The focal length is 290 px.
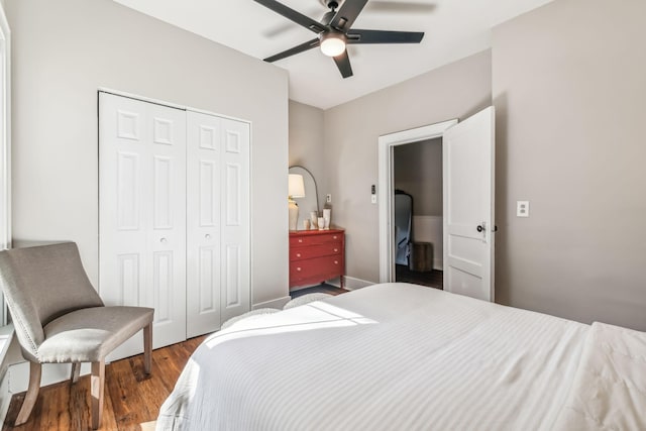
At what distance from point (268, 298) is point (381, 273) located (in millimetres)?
1402

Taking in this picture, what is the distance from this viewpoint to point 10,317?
171 cm

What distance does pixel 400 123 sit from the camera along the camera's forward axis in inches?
133

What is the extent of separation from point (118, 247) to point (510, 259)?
9.73 feet

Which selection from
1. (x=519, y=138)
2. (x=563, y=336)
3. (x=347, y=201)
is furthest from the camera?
(x=347, y=201)

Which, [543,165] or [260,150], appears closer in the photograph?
[543,165]

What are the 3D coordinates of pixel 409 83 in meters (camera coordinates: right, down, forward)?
(0.96, -1.47, 3.28)

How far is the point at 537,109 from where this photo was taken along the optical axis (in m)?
2.14

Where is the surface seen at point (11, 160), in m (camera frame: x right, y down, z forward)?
(-1.83, -0.32, 1.72)

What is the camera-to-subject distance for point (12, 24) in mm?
1744

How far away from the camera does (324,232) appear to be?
366 centimetres

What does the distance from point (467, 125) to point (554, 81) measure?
2.00ft

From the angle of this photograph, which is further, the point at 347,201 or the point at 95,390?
the point at 347,201

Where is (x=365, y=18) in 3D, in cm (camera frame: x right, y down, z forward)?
(33, -150, 223)

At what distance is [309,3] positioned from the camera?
2.05m

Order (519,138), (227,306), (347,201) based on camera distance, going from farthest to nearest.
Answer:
(347,201)
(227,306)
(519,138)

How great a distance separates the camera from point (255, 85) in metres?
2.86

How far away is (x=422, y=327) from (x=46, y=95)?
2541 millimetres

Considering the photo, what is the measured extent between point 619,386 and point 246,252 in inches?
101

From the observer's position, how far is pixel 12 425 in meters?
1.51

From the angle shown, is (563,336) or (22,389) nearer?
(563,336)

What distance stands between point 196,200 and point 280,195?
0.85m

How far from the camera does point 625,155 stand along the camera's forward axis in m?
1.81
